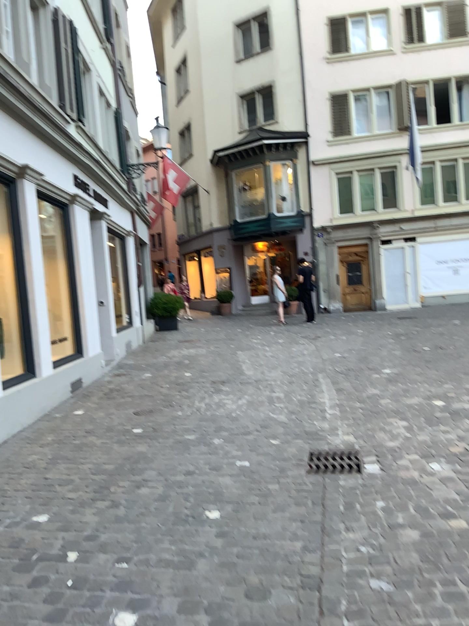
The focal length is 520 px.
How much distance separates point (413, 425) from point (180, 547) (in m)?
2.46

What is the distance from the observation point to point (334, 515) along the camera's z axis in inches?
112

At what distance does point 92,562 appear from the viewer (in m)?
2.47

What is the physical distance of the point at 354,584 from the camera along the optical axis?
218 cm

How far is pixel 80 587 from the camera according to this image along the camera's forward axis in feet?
7.48

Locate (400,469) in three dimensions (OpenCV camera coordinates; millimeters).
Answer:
(1099, 1073, 3426)

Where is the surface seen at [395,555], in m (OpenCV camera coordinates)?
(0.74, 1.14, 2.38)

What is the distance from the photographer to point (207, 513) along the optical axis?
2.95 metres

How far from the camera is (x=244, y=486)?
132 inches

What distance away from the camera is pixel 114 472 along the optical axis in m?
3.70

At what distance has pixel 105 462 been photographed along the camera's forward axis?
3.92 meters

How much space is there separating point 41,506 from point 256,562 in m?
1.48

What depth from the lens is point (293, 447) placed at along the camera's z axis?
13.4 ft

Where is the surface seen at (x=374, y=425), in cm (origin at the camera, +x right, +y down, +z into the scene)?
(119, 101, 442)
